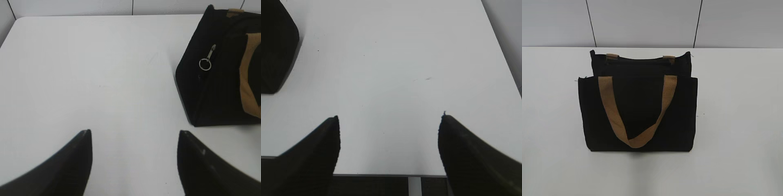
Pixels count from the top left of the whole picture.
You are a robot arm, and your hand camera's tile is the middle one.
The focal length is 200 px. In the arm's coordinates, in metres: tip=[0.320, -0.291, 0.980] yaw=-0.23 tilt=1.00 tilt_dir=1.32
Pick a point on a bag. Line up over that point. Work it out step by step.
Bag: at (275, 49)
Spot straight below the gripper: (383, 185)
Error right in the picture ≈ -0.192 m
Error up in the picture ≈ 0.213 m
Picture right, in the arm's axes = (cos(yaw), sin(yaw)) = (cos(-0.23), sin(-0.23)) = (0.974, -0.228)
Picture up, in the arm's axes = (-sin(yaw), cos(yaw)) = (0.228, 0.974)
Move = error right × picture right + error up × picture up = -0.192 × (0.974, -0.228) + 0.213 × (0.228, 0.974) = (-0.138, 0.251) m
Target = tip + move = (0.320, -0.291) + (-0.138, 0.251) = (0.182, -0.040) m
Length of the move = √((-0.138)² + 0.251²) = 0.286 m
Lined up before the move (within 0.02 m)? 0.286 ≥ 0.02, so no
